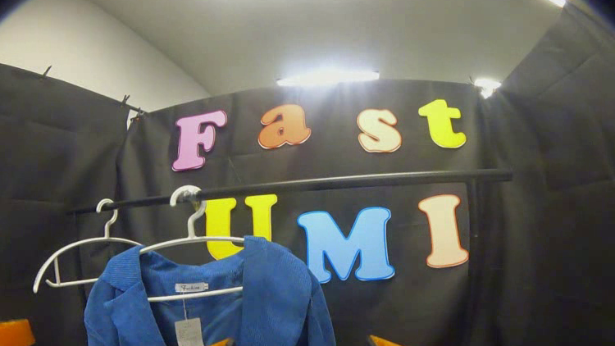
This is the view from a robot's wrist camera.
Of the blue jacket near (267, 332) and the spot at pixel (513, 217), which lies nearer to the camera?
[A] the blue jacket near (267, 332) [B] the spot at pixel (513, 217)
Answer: A
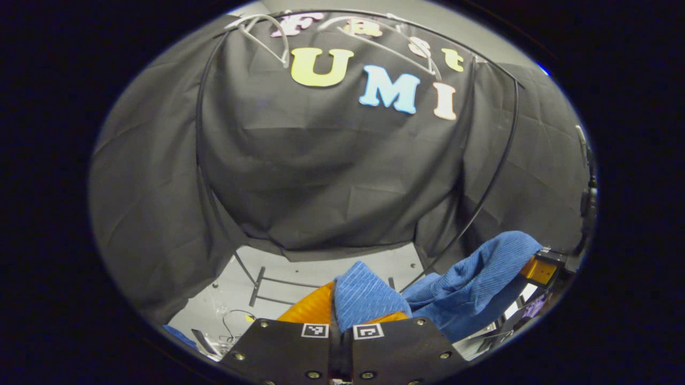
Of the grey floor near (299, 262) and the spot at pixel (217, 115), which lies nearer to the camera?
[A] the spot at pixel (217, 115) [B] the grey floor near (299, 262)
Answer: A
